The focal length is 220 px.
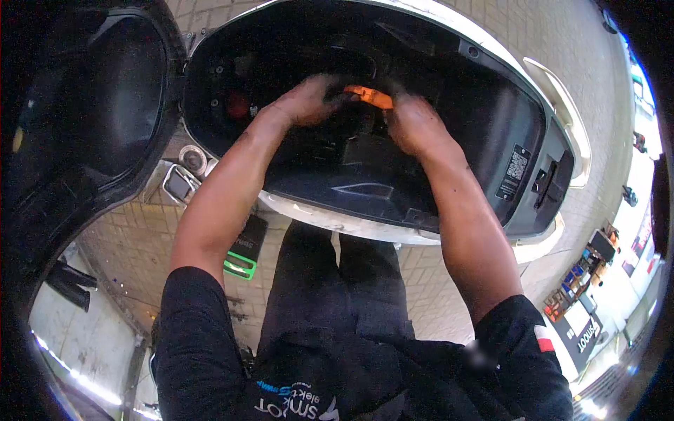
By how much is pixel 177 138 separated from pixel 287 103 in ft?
3.081

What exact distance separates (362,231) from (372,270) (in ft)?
0.876

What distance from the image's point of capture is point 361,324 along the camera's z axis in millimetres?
388

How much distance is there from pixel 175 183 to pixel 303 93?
108.1cm

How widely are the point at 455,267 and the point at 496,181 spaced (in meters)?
0.134

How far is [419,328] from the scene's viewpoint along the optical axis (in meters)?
2.213

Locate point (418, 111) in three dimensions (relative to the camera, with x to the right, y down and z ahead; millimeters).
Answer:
(102, -123, 241)

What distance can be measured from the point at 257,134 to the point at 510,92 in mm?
354

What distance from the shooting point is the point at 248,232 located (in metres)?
0.897

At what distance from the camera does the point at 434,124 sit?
236 mm

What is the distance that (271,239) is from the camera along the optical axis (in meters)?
1.386

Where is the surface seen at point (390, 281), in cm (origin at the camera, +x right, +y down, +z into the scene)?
(13.8, 19.8, 54.5)

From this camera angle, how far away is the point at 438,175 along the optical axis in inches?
9.19

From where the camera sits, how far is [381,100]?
31.1 centimetres

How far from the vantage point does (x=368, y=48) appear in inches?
11.91

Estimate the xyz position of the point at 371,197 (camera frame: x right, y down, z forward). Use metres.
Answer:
(0.049, -0.016, 0.323)

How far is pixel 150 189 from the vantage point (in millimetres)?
905
